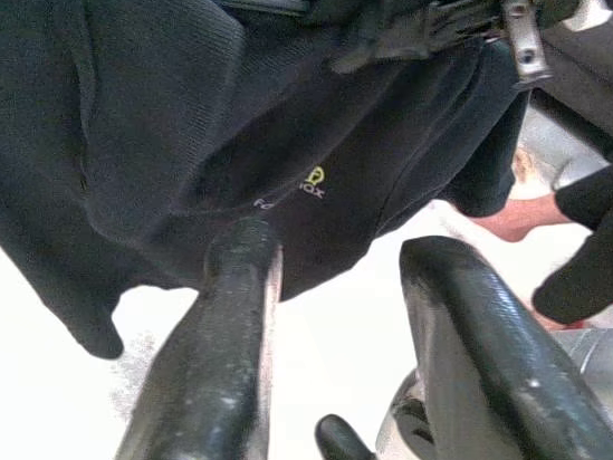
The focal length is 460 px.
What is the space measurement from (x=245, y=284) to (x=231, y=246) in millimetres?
12

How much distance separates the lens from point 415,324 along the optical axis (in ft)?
0.28

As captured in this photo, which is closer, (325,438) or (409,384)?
(409,384)

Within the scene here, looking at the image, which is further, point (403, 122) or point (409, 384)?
point (409, 384)

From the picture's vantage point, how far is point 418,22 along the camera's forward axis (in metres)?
0.19

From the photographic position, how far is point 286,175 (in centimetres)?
24.4

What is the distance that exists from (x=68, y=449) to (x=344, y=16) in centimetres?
73.2

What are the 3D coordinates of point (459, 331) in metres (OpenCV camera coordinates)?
(0.022, 0.015, 0.066)

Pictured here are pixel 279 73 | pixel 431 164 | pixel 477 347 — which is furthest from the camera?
pixel 431 164

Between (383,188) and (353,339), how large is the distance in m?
0.62

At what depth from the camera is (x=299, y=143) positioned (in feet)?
0.77

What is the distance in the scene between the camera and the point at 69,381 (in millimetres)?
706

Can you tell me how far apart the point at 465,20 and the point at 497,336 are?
17.0cm

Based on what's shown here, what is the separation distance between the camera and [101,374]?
0.72m

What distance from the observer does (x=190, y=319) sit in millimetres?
66

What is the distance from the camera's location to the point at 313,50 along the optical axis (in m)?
0.19

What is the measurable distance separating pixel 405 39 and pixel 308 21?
4.4cm

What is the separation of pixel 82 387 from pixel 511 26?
0.76 metres

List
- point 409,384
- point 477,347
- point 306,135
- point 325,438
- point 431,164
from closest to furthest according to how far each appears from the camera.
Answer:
point 477,347 → point 306,135 → point 431,164 → point 409,384 → point 325,438

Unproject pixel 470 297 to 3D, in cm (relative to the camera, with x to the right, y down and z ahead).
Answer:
(2.5, 1.0, 6.8)

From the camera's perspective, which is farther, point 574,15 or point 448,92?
point 448,92

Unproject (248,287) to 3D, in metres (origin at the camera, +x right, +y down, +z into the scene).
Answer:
(-0.009, 0.009, 0.069)

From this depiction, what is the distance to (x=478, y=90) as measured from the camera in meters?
0.26
